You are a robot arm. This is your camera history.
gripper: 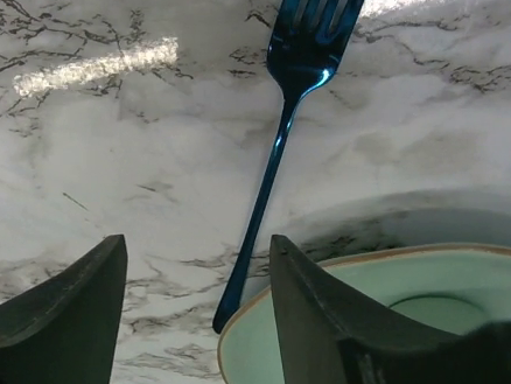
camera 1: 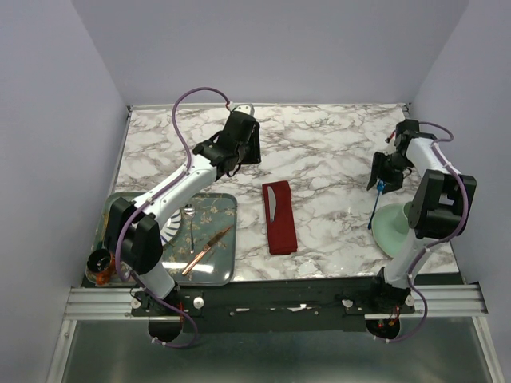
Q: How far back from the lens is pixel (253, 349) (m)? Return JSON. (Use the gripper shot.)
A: {"value_m": 0.246}
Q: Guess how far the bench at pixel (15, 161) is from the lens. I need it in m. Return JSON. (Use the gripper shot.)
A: {"value_m": 0.190}
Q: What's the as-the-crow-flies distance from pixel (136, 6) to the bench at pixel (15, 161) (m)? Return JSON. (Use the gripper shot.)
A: {"value_m": 0.093}
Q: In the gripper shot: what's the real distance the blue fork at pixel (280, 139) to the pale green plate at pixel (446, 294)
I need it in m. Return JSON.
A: {"value_m": 0.108}
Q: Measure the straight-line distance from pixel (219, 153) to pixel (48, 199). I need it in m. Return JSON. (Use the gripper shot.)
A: {"value_m": 0.087}
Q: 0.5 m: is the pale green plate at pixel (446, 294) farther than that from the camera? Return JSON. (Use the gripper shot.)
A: {"value": false}
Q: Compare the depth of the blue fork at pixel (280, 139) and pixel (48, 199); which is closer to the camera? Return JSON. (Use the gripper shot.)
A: {"value": "blue fork at pixel (280, 139)"}
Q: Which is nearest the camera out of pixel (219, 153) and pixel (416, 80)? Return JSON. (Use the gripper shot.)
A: {"value": "pixel (416, 80)"}
